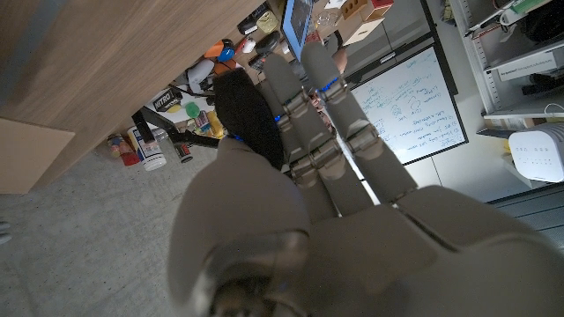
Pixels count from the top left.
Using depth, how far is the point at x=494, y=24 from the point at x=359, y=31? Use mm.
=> Estimated: 1213 mm.
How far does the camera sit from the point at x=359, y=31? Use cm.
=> Close to 92.1 cm.
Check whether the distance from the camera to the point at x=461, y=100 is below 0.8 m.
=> No.
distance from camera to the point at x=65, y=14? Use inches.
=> The camera is 10.9 in from the point at x=65, y=14.
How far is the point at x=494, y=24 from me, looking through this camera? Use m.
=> Roughly 1.343 m.
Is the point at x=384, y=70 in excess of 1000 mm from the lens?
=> Yes.
